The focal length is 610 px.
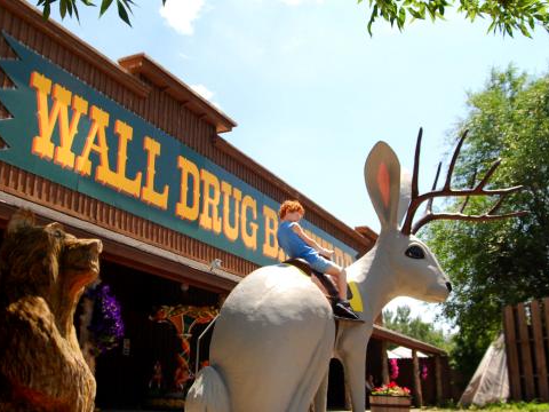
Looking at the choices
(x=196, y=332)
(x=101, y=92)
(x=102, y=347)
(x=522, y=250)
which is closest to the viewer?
(x=102, y=347)

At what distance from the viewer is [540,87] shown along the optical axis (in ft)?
87.4

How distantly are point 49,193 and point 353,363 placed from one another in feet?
17.4

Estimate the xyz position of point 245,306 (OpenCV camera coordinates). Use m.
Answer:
(-0.17, 0.60, 3.65)

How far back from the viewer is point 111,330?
7639 mm

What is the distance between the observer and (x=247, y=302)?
12.0ft

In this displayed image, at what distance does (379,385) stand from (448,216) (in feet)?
53.1

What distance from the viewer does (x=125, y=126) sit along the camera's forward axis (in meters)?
9.84

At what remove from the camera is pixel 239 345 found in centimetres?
353

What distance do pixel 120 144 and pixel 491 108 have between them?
21857 millimetres

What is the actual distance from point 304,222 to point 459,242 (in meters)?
11.1

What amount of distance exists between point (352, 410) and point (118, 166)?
20.0 ft

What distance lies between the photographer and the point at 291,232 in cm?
451

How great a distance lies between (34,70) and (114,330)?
3.70m

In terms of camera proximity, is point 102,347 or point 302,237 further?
point 102,347

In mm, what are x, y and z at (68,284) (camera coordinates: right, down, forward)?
(-1717, 652, 5040)

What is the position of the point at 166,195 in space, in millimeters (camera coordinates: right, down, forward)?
(-1870, -187, 10510)

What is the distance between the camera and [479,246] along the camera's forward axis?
24078 millimetres

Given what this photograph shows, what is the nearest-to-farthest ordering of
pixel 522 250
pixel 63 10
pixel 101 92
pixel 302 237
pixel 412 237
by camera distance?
pixel 63 10
pixel 302 237
pixel 412 237
pixel 101 92
pixel 522 250

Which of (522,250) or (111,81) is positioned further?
(522,250)

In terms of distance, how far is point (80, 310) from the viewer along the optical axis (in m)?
8.31

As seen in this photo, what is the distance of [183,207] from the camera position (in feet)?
35.7

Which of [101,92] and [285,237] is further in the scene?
[101,92]
